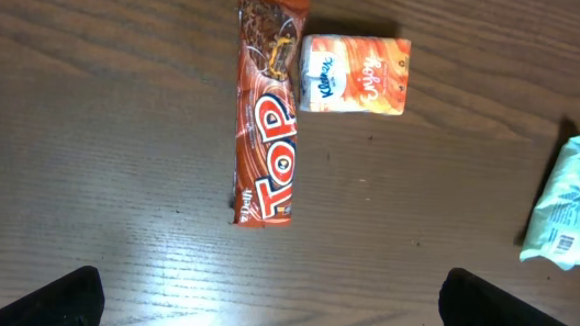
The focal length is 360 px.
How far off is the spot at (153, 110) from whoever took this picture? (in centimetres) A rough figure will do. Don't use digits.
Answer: twenty-five centimetres
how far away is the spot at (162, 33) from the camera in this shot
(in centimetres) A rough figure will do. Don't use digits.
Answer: twenty-four centimetres
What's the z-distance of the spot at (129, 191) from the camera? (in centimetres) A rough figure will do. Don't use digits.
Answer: twenty-six centimetres
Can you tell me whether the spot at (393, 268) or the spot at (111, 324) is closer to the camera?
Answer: the spot at (111, 324)
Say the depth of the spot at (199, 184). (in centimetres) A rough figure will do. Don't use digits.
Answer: twenty-seven centimetres
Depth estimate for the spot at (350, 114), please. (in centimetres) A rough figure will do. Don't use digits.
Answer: twenty-eight centimetres
